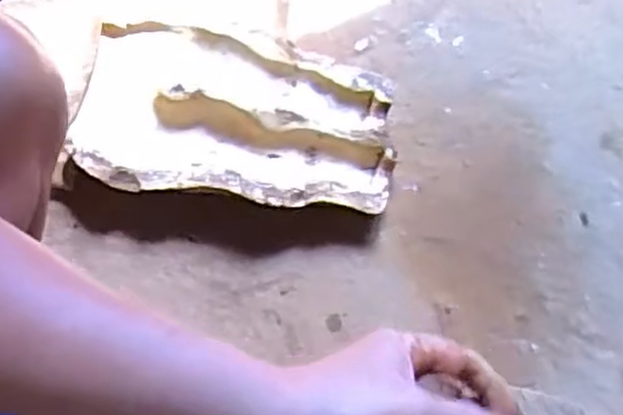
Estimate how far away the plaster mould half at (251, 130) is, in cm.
82.0
